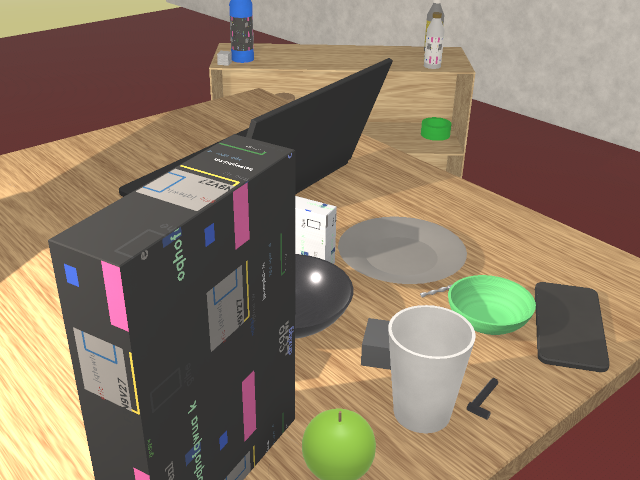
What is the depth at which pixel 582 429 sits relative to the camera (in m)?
1.915

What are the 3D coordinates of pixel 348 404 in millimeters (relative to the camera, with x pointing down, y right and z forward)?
(163, 28, 743)

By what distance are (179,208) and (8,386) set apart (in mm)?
382

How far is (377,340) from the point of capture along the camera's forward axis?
2.575 feet

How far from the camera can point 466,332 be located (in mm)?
695

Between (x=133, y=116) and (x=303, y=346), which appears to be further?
(x=133, y=116)

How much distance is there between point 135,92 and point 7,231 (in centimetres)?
309.2

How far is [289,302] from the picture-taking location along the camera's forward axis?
2.106ft

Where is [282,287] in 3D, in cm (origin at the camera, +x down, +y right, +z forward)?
(3.9, -3.1, 62.3)

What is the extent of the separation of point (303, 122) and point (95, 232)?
1.814ft

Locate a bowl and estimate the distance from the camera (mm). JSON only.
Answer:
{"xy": [492, 303], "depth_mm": 884}

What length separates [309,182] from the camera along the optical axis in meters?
1.139

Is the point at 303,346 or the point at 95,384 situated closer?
the point at 95,384

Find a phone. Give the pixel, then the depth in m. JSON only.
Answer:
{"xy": [570, 327], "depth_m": 0.843}

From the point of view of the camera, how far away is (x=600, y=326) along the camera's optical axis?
2.773 feet

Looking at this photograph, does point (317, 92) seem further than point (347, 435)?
Yes

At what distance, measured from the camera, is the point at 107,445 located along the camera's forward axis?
53.3 centimetres

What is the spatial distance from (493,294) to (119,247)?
0.548 metres

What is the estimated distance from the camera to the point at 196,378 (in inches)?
21.33
